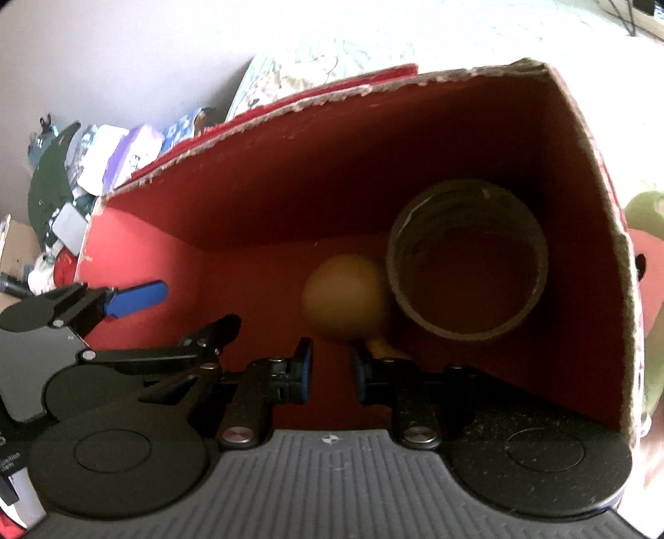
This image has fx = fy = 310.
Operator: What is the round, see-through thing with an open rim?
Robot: A clear cup or container
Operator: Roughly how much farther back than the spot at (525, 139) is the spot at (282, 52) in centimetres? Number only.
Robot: 26.9
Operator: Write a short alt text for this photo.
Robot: A black and grey gripper reaches into an open red cardboard box holding a couple of items.
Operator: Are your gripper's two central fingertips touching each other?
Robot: No, there's a gap between them.
